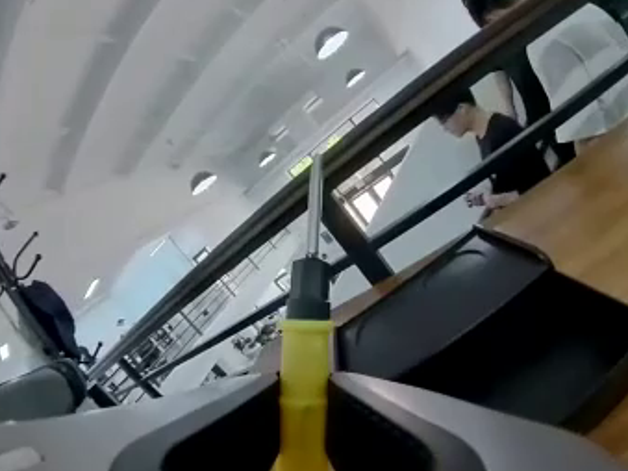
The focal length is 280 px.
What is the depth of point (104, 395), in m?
0.677
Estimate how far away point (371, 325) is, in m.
0.346
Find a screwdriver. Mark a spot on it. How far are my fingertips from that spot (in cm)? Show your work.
Where the fingertips would meet: pixel (294, 378), depth ≈ 10.7 cm
Screwdriver: pixel (306, 403), depth ≈ 10.0 cm
Forward = object depth − fingertip depth = 10.0 − 10.7 = -0.7 cm
Right of the fingertips ≈ 0.5 cm
Down from the fingertips ≈ 0.8 cm
Total distance = √(forward² + right² + down²) = √((-0.7)² + 0.5² + 0.8²) = 1.2 cm
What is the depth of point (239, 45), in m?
3.406
